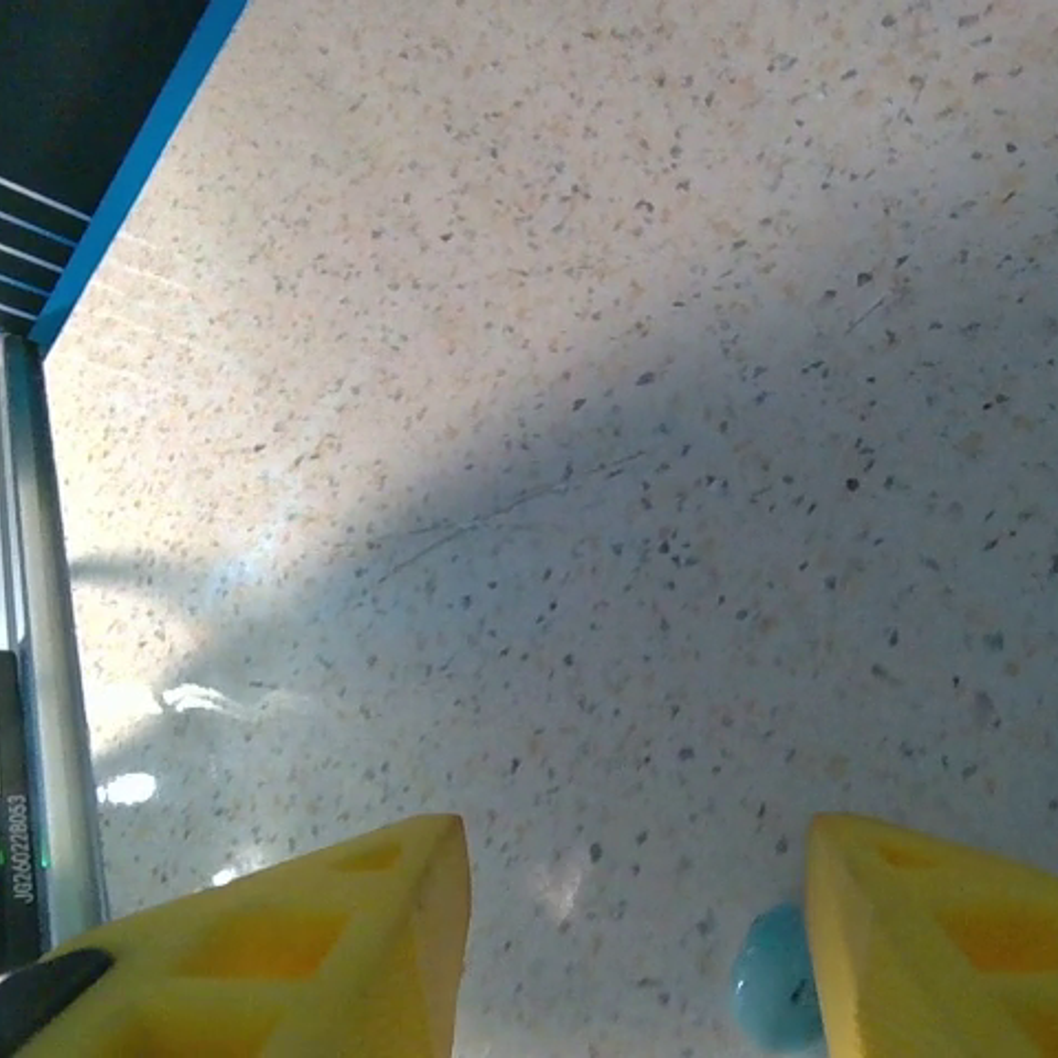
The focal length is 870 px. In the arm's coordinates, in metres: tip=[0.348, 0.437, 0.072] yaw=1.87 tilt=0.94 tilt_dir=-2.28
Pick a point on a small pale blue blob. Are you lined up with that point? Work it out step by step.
Small pale blue blob: at (772, 984)
Where the gripper would land if lowered vertically: (851, 835)
Gap right in the image ~ -0.015 m
Gap up in the image ~ -0.024 m
Image right, in the arm's axes = (cos(yaw), sin(yaw)) = (cos(1.87), sin(1.87)) = (-0.295, 0.956)
Image up, in the arm's axes = (-sin(yaw), cos(yaw)) = (-0.956, -0.295)
Move = gap right * image right + gap up * image up = -0.015 * (-0.295, 0.956) + (-0.024) * (-0.956, -0.295) = (0.027, -0.007) m
New position = tip + move = (0.348, 0.437) + (0.027, -0.007) = (0.375, 0.430) m
Length of the move = sqrt(0.027**2 + (-0.007)**2) = 0.028 m
Lined up (within 0.02 m)? 0.028 >= 0.02, so no
